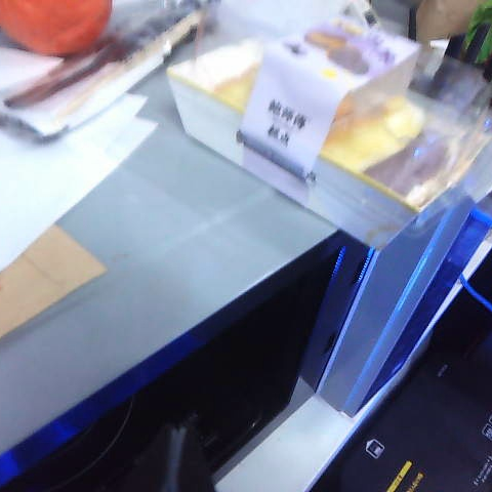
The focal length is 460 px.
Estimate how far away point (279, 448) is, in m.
0.385
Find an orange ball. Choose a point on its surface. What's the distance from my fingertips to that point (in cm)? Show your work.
Where the fingertips would meet: at (177, 433), depth ≈ 9.5 cm
Orange ball: at (48, 26), depth ≈ 27.1 cm
Forward = object depth - fingertip depth = 27.1 - 9.5 = 17.6 cm
Right of the fingertips ≈ -9.2 cm
Down from the fingertips ≈ -16.6 cm
Total distance = sqrt(forward^2 + right^2 + down^2) = sqrt(17.6^2 + (-9.2)^2 + (-16.6)^2) = 25.9 cm
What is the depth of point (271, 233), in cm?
20.4
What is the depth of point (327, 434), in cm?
40.0
